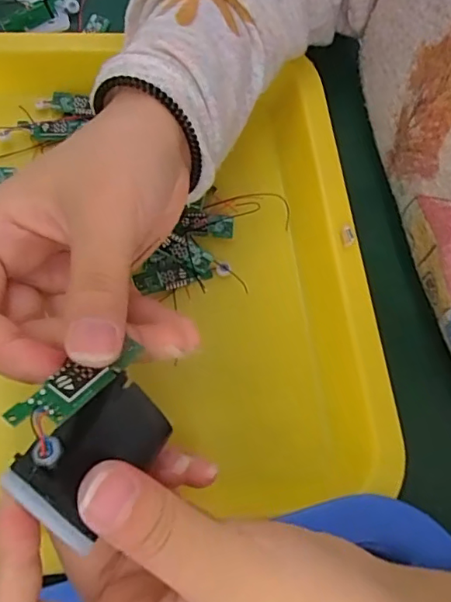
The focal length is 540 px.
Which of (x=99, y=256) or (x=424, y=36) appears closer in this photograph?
(x=99, y=256)

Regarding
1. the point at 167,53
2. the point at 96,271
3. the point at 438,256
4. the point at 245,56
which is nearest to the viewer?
the point at 96,271

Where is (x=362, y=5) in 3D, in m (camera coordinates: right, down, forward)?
(0.074, -0.161, 0.278)

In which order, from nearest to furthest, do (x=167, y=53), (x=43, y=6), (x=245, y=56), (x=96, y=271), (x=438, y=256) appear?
(x=96, y=271) → (x=167, y=53) → (x=245, y=56) → (x=438, y=256) → (x=43, y=6)

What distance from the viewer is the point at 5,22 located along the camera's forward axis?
29.6 centimetres

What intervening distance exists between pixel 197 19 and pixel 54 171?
10.1 centimetres

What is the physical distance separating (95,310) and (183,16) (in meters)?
0.143

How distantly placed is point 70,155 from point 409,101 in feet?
0.604

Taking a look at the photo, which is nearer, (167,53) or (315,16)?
(167,53)

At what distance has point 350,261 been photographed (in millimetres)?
275

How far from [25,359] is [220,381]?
0.140 meters

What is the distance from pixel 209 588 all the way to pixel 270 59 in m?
0.217

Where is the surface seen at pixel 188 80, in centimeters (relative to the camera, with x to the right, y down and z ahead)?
(-1.5, -8.7, 19.9)

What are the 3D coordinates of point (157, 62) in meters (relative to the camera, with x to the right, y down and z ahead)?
(-0.026, -0.093, 0.196)

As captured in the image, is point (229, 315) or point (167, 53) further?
point (229, 315)

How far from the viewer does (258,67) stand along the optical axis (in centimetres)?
24.4

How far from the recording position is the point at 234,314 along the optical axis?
0.939ft

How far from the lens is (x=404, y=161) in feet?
0.906

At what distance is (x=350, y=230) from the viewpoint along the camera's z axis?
0.277 metres

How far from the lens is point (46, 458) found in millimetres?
139

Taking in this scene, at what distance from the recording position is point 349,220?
27.9 cm

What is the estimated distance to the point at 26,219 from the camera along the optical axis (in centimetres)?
16.9

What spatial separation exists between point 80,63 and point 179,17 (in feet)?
0.313
